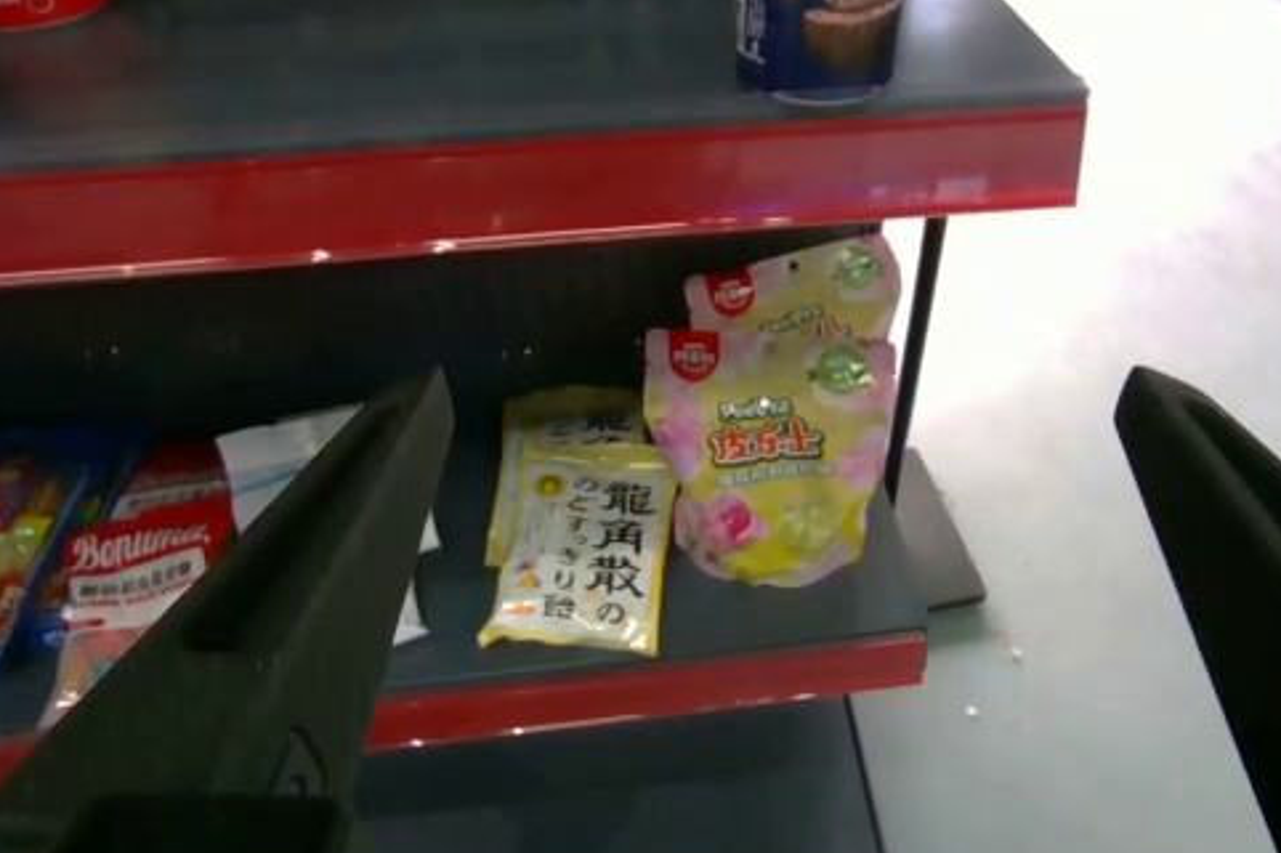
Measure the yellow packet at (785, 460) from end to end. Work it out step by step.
Physical size ≈ 15.9 cm
Edges: (662, 455), (880, 465)
Apparent size = √((880 - 662)² + (465 - 455)²) = 218 px
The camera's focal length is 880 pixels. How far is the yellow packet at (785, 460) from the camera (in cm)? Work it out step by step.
Distance = focal length · physical size / apparent size = 880 · 15.9 / 218 = 64.2 cm
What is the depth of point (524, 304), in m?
0.805
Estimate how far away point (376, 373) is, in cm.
81.8
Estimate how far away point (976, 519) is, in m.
1.478
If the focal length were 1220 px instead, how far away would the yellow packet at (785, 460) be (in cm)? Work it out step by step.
Distance = focal length · physical size / apparent size = 1220 · 15.9 / 218 = 89.0 cm
